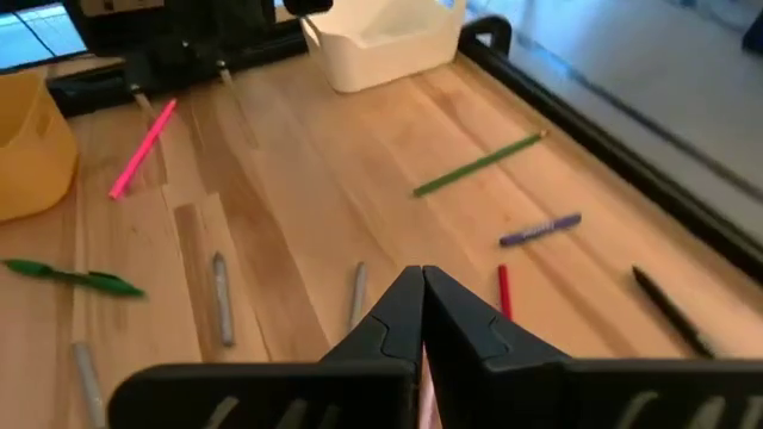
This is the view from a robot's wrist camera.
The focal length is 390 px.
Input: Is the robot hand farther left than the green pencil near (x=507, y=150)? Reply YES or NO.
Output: YES
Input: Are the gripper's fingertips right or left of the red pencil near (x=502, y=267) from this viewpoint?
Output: left
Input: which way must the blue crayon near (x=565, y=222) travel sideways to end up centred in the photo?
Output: left
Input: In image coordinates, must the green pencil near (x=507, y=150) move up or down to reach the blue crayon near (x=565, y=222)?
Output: down
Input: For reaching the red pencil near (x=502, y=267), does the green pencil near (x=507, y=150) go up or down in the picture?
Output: down
